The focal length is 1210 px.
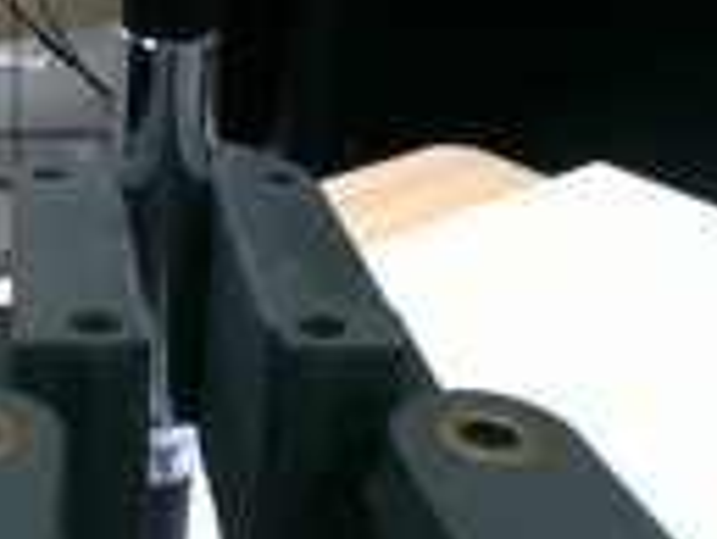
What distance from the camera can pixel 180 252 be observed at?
10.8 cm

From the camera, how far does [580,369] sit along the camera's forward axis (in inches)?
18.64

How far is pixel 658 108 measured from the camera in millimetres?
1240

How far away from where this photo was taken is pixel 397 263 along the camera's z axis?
0.544 meters

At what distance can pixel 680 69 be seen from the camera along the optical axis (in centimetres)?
121.3

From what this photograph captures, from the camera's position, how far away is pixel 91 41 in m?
1.801

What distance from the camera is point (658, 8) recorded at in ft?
3.959

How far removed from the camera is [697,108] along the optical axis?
1.212m
